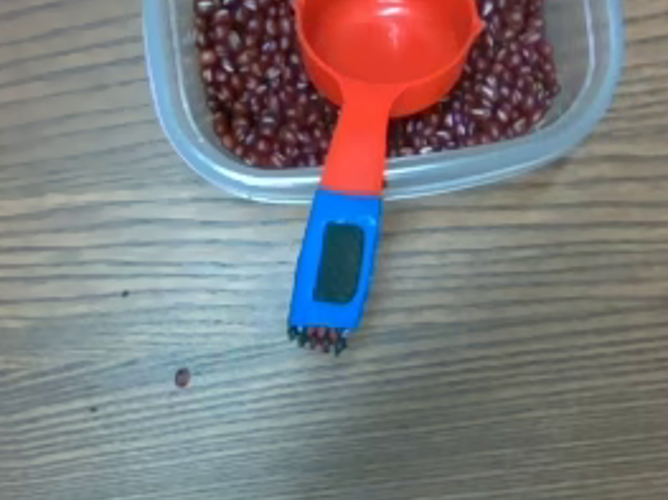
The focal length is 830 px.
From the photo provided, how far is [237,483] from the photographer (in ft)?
1.14

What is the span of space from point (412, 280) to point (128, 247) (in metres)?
0.12

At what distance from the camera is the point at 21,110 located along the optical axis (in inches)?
13.96

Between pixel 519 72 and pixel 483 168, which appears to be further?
pixel 519 72

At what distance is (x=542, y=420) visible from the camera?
348 millimetres

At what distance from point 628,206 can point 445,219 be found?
77mm

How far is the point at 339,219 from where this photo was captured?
264 millimetres

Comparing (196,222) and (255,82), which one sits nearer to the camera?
(255,82)

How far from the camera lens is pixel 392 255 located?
13.80 inches

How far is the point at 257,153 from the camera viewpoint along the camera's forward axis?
0.31 m

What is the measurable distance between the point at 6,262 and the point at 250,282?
106 mm

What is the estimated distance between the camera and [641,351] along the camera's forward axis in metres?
0.35

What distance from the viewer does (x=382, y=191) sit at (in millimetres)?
269

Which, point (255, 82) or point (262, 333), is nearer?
point (255, 82)

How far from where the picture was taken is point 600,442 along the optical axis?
1.139ft

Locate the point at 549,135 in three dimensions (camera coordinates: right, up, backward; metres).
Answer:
(0.072, 0.038, -0.279)

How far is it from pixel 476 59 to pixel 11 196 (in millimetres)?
203

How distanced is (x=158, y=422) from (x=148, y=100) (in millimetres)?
138

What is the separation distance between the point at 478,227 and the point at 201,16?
0.14m

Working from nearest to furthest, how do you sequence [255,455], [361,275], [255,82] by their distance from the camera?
1. [361,275]
2. [255,82]
3. [255,455]

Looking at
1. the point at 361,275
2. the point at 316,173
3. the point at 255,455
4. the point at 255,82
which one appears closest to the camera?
the point at 361,275

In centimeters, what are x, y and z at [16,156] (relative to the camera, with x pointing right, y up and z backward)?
(-13.7, 4.0, -35.4)

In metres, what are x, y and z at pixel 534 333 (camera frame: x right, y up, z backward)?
(0.085, -0.036, -0.349)
